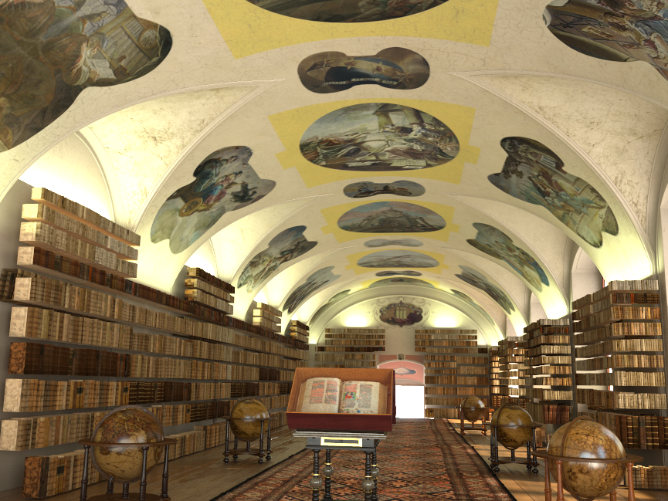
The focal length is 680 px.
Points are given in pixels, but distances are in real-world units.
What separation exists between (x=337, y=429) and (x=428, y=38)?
21.9 feet

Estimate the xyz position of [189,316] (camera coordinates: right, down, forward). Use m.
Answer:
(-3.98, 1.81, 18.78)

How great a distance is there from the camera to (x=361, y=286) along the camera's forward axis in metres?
38.5

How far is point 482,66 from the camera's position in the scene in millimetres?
11917

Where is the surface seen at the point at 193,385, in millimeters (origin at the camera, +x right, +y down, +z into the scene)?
(-3740, 3595, 18099)

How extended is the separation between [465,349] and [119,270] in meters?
27.1

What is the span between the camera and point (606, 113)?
12591 millimetres

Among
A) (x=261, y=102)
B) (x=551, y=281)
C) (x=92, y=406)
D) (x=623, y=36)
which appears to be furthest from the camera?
(x=551, y=281)

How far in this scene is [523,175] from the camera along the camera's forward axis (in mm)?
16136

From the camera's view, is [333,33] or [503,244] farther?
[503,244]

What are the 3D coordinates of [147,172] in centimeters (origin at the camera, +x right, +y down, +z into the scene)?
(-395, -165, 1442)

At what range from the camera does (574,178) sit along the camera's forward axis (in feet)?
47.5

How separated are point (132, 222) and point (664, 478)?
1158 cm

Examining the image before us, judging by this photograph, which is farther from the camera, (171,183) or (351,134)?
(351,134)

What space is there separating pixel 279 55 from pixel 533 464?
9643 millimetres

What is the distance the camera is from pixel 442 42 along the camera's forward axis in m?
11.4

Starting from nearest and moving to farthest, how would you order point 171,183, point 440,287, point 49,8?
point 49,8
point 171,183
point 440,287

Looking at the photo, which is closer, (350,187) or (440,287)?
(350,187)

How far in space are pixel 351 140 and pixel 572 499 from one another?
359 inches

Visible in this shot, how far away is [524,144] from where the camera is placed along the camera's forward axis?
47.4ft

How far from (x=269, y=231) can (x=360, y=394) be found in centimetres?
1386

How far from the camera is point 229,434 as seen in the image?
20004mm

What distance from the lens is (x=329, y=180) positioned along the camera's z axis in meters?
19.1
